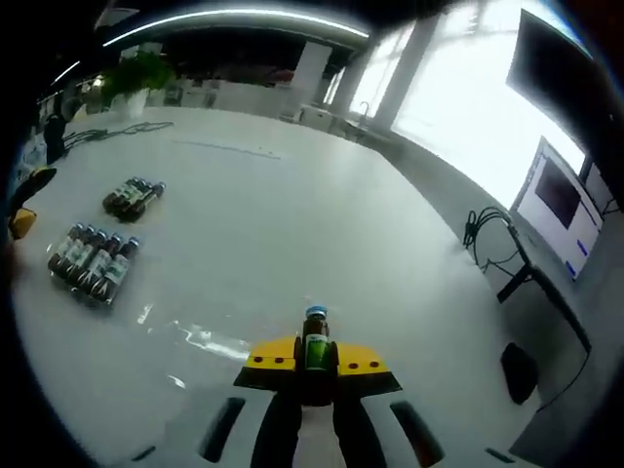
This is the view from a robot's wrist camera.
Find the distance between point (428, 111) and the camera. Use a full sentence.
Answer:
The camera sees point (428, 111) at a depth of 119 centimeters.
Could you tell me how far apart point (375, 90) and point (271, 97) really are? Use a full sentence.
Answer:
Between point (375, 90) and point (271, 97), the distance is 207 centimeters.
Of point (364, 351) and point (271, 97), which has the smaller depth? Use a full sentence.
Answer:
In this photo, of point (364, 351) and point (271, 97), the one closer to the camera is point (364, 351).
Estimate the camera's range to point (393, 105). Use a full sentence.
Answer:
The range from the camera to point (393, 105) is 170 centimeters.
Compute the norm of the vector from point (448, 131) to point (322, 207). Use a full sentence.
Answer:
Measured point to point, point (448, 131) and point (322, 207) are 122 centimeters apart.
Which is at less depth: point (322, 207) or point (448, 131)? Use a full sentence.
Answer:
Of point (322, 207) and point (448, 131), the lower depth value goes to point (322, 207).
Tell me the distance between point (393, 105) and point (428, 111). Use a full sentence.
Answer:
The vector from point (393, 105) to point (428, 111) has a length of 65 centimeters.
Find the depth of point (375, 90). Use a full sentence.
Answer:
The photo places point (375, 90) at a depth of 229 centimeters.
